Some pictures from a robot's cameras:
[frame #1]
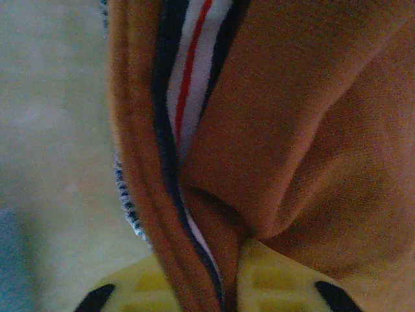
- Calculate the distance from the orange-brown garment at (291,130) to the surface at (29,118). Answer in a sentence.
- The distance from the orange-brown garment at (291,130) to the surface at (29,118) is 10.5cm.
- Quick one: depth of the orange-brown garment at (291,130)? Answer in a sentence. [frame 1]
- The orange-brown garment at (291,130) is at a depth of 8.7cm.
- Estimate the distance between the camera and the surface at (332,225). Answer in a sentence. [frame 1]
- The distance between the lens and the surface at (332,225) is 13.3cm.
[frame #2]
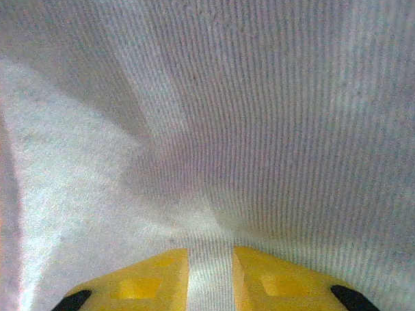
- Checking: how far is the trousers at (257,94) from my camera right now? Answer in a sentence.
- Looking through the camera, the trousers at (257,94) are about 7.7cm away.
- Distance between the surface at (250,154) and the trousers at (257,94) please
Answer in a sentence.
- Taking depth into account, the surface at (250,154) and the trousers at (257,94) are 1.9cm apart.
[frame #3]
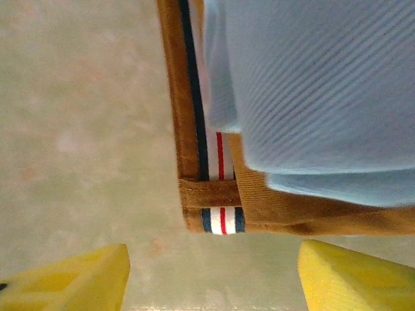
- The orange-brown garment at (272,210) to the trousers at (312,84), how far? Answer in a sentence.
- Going straight from the orange-brown garment at (272,210) to the trousers at (312,84) covers 5.4cm.
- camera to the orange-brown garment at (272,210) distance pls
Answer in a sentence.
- Along the camera's viewing axis, the orange-brown garment at (272,210) is 9.6cm out.
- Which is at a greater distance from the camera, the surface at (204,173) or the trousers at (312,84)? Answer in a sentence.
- Of the pair the surface at (204,173) and the trousers at (312,84), the one farther out is the surface at (204,173).
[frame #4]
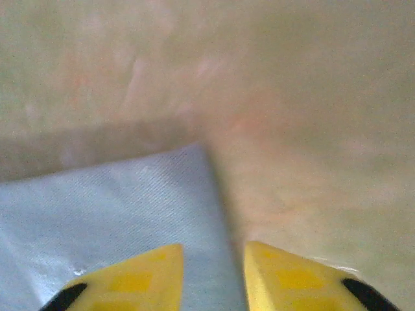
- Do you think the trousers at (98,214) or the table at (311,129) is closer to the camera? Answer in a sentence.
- Of the trousers at (98,214) and the table at (311,129), the camera is closer to the table.
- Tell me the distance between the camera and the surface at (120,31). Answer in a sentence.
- The distance between the lens and the surface at (120,31) is 14.0cm.
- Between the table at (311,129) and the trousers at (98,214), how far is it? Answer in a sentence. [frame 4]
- The real-world distance between the trousers at (98,214) and the table at (311,129) is approximately 13.1cm.
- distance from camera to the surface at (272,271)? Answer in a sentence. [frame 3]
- The z-distance from the camera to the surface at (272,271) is 17.0cm.
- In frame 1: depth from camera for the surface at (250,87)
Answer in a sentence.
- Seen from the camera, the surface at (250,87) lies at a depth of 8.5cm.
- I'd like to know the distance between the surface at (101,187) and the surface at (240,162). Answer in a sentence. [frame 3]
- The direct distance between the surface at (101,187) and the surface at (240,162) works out to 13.4cm.
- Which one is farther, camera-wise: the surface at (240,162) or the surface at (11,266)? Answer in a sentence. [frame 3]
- Given the surface at (240,162) and the surface at (11,266), the farther one from the lens is the surface at (11,266).
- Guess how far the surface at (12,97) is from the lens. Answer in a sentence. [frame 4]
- Looking through the camera, the surface at (12,97) is about 18.1cm away.
